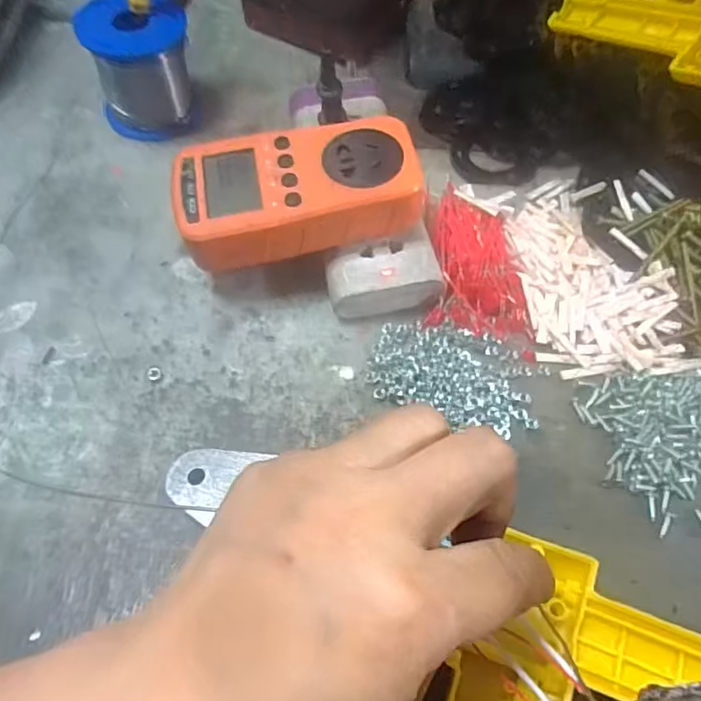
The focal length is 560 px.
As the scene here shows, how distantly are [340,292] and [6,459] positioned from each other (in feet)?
0.607

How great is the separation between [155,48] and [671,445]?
1.239 ft

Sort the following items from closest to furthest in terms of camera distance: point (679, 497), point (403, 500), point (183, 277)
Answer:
point (403, 500) < point (679, 497) < point (183, 277)

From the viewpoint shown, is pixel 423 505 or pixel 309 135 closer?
pixel 423 505

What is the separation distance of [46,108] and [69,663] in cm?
37.9

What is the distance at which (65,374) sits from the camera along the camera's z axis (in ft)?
0.967

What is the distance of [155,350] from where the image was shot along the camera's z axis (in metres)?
0.304

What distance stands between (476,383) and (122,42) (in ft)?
0.979

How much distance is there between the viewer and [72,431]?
0.280 meters

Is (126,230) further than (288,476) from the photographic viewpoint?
Yes

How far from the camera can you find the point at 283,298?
326 millimetres

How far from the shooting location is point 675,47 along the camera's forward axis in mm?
365

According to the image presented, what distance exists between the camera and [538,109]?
376 millimetres

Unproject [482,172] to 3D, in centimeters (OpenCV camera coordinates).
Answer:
(9.1, -12.2, 38.4)

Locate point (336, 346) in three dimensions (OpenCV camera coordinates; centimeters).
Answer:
(-0.8, -0.2, 31.3)

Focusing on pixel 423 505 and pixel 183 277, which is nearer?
pixel 423 505

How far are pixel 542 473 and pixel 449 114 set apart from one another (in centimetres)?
26.2

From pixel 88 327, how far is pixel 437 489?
24.3cm

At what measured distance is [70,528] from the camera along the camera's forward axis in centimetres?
25.7

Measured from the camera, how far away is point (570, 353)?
0.312 m

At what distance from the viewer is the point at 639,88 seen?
1.165 ft

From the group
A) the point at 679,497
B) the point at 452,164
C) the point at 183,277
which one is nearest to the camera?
the point at 679,497

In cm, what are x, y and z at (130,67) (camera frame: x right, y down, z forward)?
(-13.9, -17.9, 35.2)
